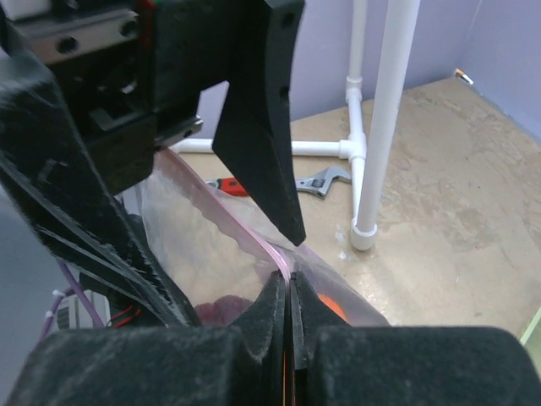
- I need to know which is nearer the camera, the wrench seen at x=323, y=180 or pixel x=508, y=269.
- pixel x=508, y=269
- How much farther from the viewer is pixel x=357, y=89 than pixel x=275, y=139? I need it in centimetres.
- about 58.7 cm
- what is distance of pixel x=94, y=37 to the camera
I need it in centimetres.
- about 11.2 cm
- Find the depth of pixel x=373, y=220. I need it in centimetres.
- about 48.5 cm
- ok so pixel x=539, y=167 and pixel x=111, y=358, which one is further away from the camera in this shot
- pixel x=539, y=167
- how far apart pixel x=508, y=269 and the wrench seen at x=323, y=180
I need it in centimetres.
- about 30.9 cm
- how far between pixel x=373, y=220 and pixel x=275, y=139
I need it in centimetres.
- about 35.6 cm
